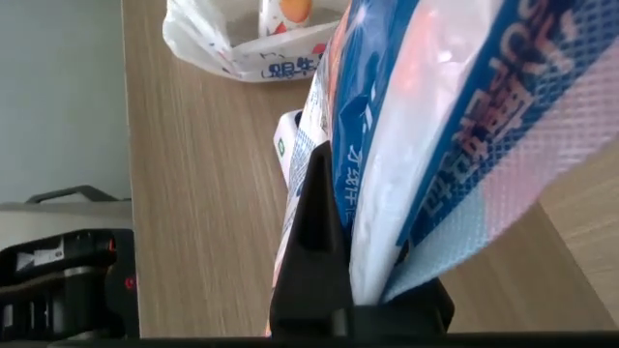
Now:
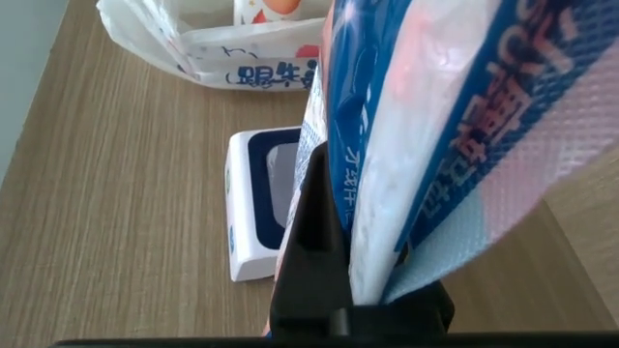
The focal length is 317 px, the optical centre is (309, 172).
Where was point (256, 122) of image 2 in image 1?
[286, 105]
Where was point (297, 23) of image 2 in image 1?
[311, 30]
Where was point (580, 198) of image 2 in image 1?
hidden
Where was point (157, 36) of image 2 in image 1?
[206, 48]
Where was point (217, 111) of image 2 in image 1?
[256, 100]
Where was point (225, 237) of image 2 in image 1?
[284, 186]
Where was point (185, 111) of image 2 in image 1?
[234, 103]
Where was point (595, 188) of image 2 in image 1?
hidden
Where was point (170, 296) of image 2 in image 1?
[259, 225]
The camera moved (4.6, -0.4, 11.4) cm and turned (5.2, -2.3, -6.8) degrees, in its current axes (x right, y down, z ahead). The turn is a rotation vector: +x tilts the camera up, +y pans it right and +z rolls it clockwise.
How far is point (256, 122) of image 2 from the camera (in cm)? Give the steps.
Match in image 1: (286, 105)
Lens distortion: small
With the camera's turn undone = (286, 105) rotated by (-5.2, 2.3, 6.8) degrees = (305, 133)
Parallax in x = 305 − 256 = 49 px
Pixels from centre = 305 − 309 = -4 px
Depth = (focal length × move right − pixels from centre × move ahead) / parallax = (317 × 4.6 − (-4) × 11.4) / 49 = (1458.2 − (-45.6)) / 49 = 1503.8 / 49 = 30.7 cm
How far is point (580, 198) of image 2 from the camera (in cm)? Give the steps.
Match in image 1: hidden, so can't triangulate
Depth by eye ≈ 26.1 cm
